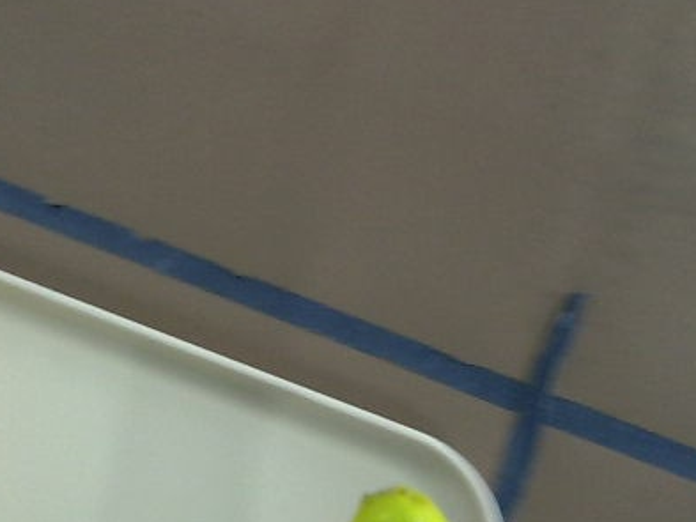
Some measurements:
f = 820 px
1. Distance from camera to pixel 232,397: does it exceed 0.5 m?
No.
2. Q: distance between pixel 232,397 and pixel 36,121? Give it in m. A rough figure will do.
0.11
3. How far apart, point to point, are pixel 645,301 and pixel 491,271? Give it in m. A rough figure will do.
0.05
4. depth from camera for pixel 216,197
Give it in m. A rough figure will do.
0.26
5. Please verify whether the lens is less than 0.6 m from pixel 36,121.
Yes.
6. Length of the straight line joining pixel 645,108 and pixel 216,197? Give it in m. A rough figure will do.
0.14
7. Report the depth value at pixel 645,301. Give it in m. A rough figure will do.
0.25
